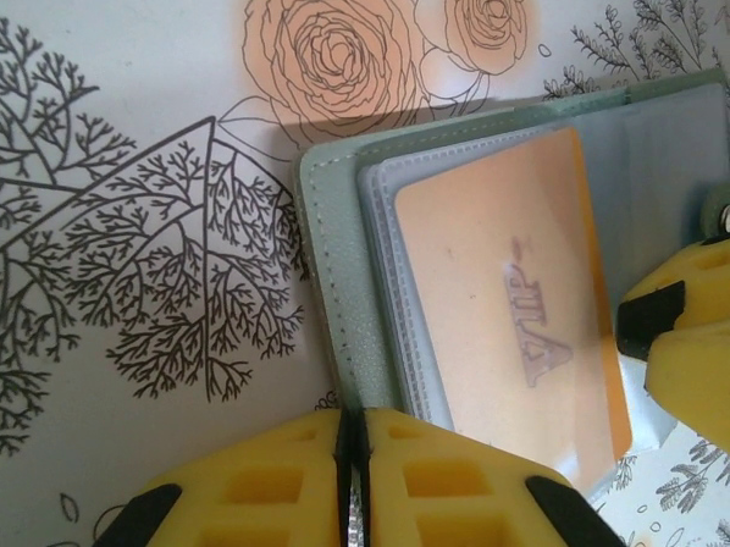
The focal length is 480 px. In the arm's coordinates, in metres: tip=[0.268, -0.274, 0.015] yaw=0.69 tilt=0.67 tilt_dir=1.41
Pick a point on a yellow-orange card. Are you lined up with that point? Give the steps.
Yellow-orange card: pixel (501, 241)
Going straight down, the gripper lands at: (347, 425)
Offset right in the picture ~ 0.029 m
Offset up in the picture ~ 0.037 m
Picture right, in the arm's axes = (cos(yaw), sin(yaw)) = (cos(0.69), sin(0.69)) = (0.771, 0.637)
Picture up, in the arm's axes = (-sin(yaw), cos(yaw)) = (-0.637, 0.771)
Move = offset right * picture right + offset up * picture up = 0.029 * (0.771, 0.637) + 0.037 * (-0.637, 0.771) = (-0.001, 0.047) m
Target = tip + move = (0.268, -0.274) + (-0.001, 0.047) = (0.267, -0.227) m
Distance to move = sqrt((-0.001)**2 + 0.047**2) = 0.047 m
Lined up (within 0.02 m)? 0.047 >= 0.02, so no
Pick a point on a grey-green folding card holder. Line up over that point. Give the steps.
Grey-green folding card holder: pixel (341, 259)
Going straight down, the gripper lands at: (347, 425)
Offset right in the picture ~ -0.005 m
Offset up in the picture ~ 0.034 m
Picture right, in the arm's axes = (cos(yaw), sin(yaw)) = (cos(0.69), sin(0.69)) = (0.771, 0.637)
Picture up, in the arm's axes = (-sin(yaw), cos(yaw)) = (-0.637, 0.771)
Move = offset right * picture right + offset up * picture up = -0.005 * (0.771, 0.637) + 0.034 * (-0.637, 0.771) = (-0.026, 0.023) m
Target = tip + move = (0.268, -0.274) + (-0.026, 0.023) = (0.242, -0.251) m
Distance to move = sqrt((-0.026)**2 + 0.023**2) = 0.035 m
Lined up before moving (within 0.02 m)? 0.035 >= 0.02, so no
